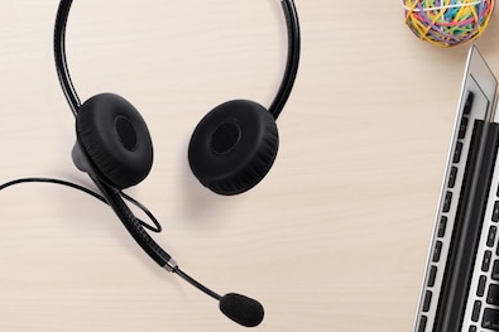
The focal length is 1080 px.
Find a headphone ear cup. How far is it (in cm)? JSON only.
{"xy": [234, 147], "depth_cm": 78.8}
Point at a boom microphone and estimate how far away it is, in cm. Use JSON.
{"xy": [163, 259], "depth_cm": 81.4}
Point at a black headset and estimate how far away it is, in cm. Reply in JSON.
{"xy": [214, 140], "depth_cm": 80.3}
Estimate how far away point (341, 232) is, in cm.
83.3
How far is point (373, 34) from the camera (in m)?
0.835
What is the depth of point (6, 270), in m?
0.842
